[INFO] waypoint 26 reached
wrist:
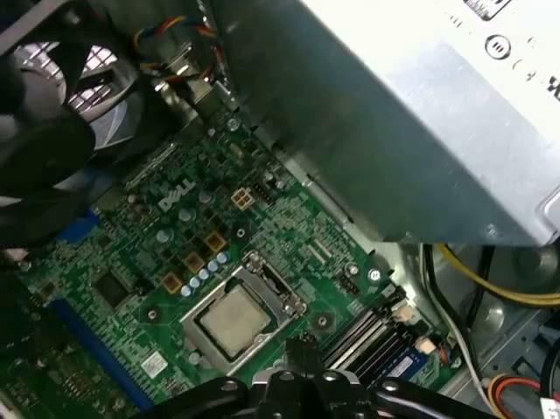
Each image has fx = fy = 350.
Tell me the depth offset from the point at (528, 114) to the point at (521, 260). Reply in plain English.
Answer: The difference in camera distance, the point at (521, 260) minus the point at (528, 114), is 149 mm.
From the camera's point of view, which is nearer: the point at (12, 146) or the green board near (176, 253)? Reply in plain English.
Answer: Looking at the point at (12, 146) and the green board near (176, 253), the camera sits closer to the point at (12, 146).
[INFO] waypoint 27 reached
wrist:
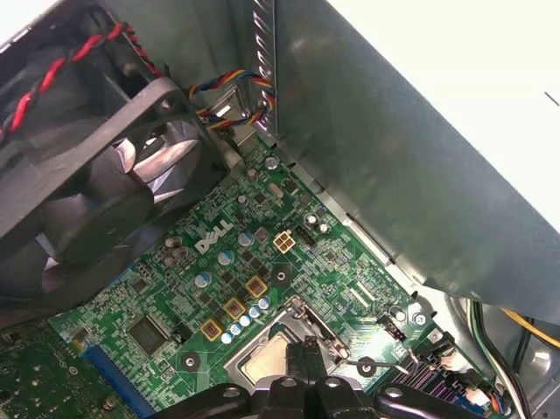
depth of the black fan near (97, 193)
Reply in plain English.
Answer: From the lens, the black fan near (97, 193) is about 104 mm away.
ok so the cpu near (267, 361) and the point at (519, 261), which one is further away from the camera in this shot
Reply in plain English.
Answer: From the camera's viewpoint, the farther of the cpu near (267, 361) and the point at (519, 261) is the cpu near (267, 361).
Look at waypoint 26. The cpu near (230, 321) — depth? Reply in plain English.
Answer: The distance between the lens and the cpu near (230, 321) is 210 mm.
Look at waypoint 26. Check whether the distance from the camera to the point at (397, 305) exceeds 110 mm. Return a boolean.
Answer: True
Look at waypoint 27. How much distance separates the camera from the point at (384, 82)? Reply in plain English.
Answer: Seen from the camera, the point at (384, 82) lies at a depth of 85 mm.
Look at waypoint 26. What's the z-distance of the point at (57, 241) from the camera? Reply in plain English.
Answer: The point at (57, 241) is at a depth of 218 mm.
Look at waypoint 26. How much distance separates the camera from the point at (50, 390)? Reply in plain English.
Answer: The point at (50, 390) lies at roughly 161 mm from the camera.
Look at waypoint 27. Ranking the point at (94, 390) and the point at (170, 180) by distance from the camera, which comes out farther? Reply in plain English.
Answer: Between the point at (170, 180) and the point at (94, 390), the one that lies farther from the camera is the point at (94, 390).
